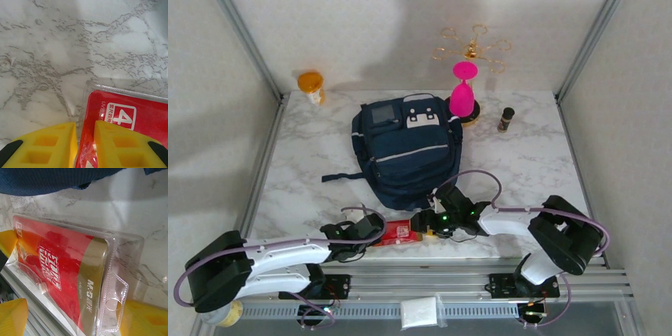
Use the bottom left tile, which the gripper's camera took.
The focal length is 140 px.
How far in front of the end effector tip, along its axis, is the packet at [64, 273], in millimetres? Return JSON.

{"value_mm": 28}

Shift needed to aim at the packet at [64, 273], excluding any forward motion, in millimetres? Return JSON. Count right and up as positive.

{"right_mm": -7, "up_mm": 8}

